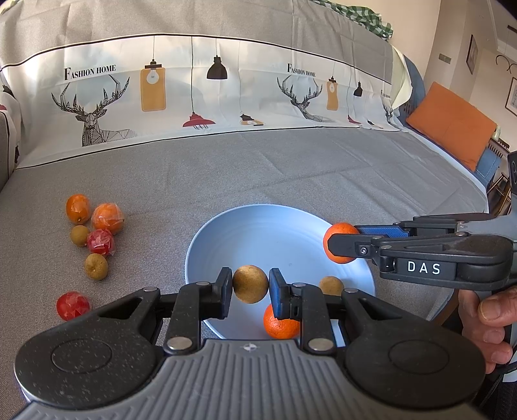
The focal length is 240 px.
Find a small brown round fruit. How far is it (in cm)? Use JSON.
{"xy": [250, 280], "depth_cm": 13.9}
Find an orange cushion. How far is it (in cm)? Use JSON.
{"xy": [444, 117], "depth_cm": 99.2}
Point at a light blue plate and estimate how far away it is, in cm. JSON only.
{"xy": [266, 236], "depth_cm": 28.9}
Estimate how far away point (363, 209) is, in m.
0.382
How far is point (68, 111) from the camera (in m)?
0.385
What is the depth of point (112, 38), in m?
0.361
